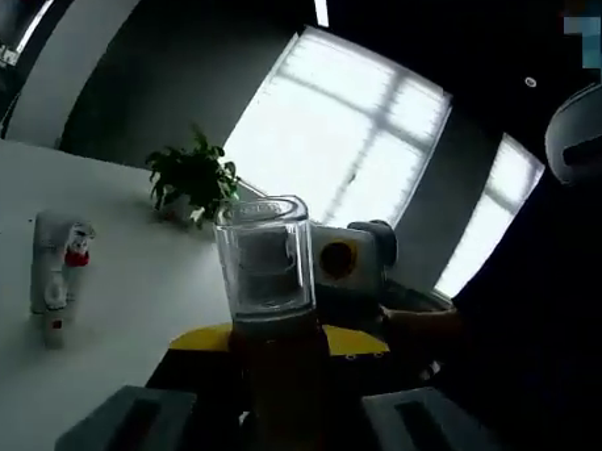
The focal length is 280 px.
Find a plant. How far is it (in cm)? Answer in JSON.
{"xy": [193, 174], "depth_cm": 103.2}
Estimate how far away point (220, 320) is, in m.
0.593
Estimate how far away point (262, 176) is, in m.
2.609
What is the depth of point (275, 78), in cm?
261.7
